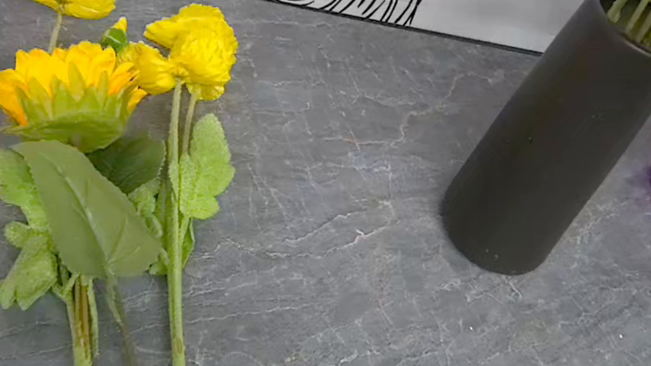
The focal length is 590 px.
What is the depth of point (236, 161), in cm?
46.0
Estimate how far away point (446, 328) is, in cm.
42.6
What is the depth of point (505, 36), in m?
0.747
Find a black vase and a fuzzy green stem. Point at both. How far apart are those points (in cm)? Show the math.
Black vase: at (583, 102), depth ~ 36.1 cm
Fuzzy green stem: at (176, 219), depth ~ 38.2 cm
Gap across the image ~ 26.7 cm
Depth gap = 38.2 - 36.1 = 2.1 cm
Distance = sqrt(gap across the image**2 + depth gap**2) = sqrt(26.7**2 + 2.1**2) = 26.8 cm
